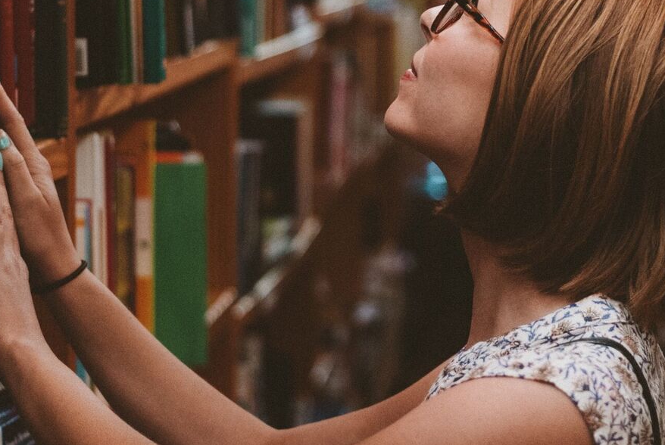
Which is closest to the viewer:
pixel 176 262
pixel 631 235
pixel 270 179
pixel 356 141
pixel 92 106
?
pixel 631 235

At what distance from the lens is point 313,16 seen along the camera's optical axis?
311cm

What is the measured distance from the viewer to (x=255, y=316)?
2419 mm

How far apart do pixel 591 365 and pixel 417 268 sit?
10.2ft

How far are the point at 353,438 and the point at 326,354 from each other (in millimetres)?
2318

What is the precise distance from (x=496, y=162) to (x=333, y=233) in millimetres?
3221

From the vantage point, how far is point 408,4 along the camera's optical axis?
18.8 ft

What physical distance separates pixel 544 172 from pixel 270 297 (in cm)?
140

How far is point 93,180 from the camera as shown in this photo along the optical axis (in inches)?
54.6

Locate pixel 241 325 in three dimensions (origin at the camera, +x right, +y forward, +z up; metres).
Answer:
(-0.15, 2.13, -0.17)

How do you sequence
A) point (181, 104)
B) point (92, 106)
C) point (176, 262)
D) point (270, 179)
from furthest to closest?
point (270, 179), point (181, 104), point (176, 262), point (92, 106)

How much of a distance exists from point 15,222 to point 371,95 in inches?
143

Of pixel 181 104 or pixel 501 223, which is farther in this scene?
pixel 181 104

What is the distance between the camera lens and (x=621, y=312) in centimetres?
107

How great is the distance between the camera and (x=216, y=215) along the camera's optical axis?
2.07 metres

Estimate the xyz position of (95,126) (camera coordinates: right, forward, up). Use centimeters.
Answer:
(-28, 156, 12)

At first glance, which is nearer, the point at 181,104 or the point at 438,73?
the point at 438,73

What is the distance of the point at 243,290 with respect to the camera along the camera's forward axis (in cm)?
222

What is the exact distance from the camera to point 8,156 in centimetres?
104

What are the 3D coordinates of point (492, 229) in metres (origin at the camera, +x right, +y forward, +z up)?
(0.14, 1.13, -0.01)

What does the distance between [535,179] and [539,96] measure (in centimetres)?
8

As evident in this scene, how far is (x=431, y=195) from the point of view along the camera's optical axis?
4.74 meters
